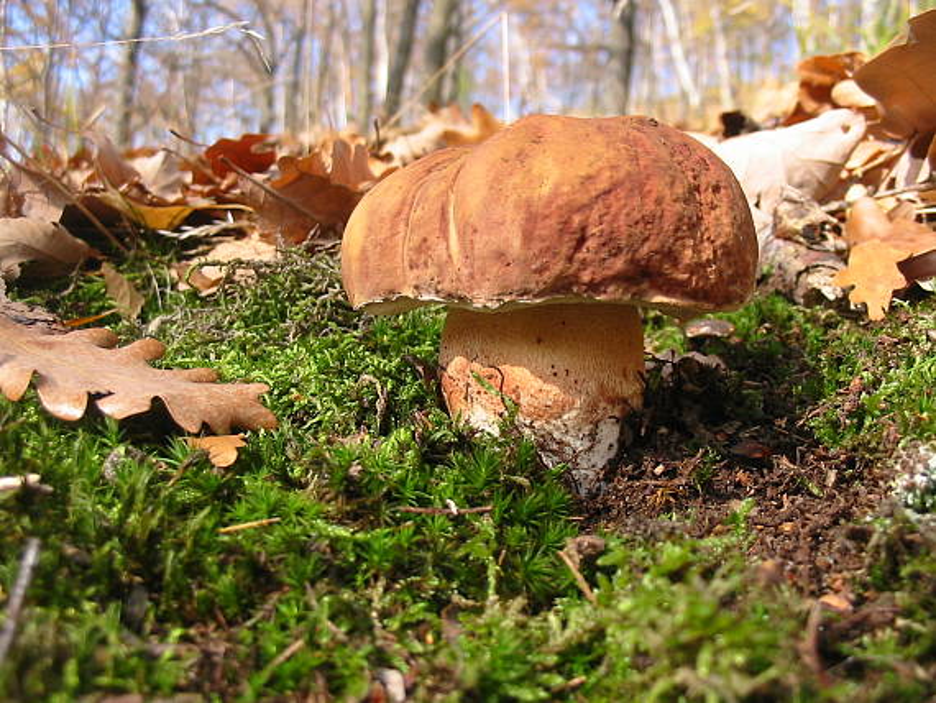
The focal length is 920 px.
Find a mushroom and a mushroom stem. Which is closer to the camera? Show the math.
Mushroom: pixel (555, 266), depth ~ 23.0 cm
Mushroom stem: pixel (549, 376), depth ~ 26.6 cm
Depths: 23.0 < 26.6
Answer: mushroom
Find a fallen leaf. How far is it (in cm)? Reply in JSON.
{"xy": [793, 156], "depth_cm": 40.2}
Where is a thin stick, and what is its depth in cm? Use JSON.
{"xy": [444, 69], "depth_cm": 45.4}
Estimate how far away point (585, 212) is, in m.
0.23
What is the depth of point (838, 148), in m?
0.39
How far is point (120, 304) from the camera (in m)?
0.34
